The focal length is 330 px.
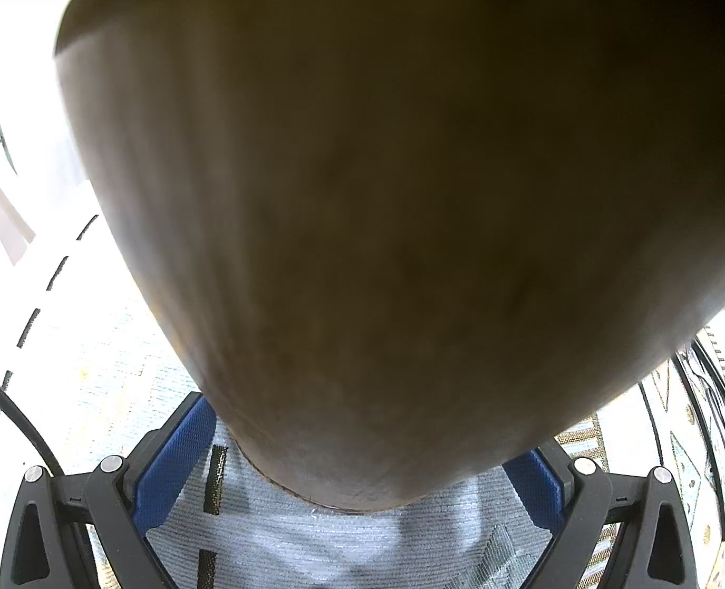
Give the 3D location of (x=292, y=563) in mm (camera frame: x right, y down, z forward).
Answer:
(-25, 101, 89)

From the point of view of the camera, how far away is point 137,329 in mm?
143

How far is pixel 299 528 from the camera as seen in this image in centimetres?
10.0

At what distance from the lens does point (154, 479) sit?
0.06 metres

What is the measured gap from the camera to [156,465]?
6.4cm

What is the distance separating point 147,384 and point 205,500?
6.3cm

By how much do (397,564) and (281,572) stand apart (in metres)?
0.04

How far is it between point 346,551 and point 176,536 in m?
0.07

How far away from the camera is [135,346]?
138 mm

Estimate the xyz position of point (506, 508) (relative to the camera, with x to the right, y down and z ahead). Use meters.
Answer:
(0.065, 0.095, 0.111)

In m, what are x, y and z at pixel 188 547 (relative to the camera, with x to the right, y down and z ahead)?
(-0.066, 0.098, 0.082)

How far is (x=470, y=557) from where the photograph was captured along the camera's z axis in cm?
9.5

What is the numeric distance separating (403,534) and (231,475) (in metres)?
0.07

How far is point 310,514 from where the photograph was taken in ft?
0.34

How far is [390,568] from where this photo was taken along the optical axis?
0.298 ft

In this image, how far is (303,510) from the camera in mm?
105
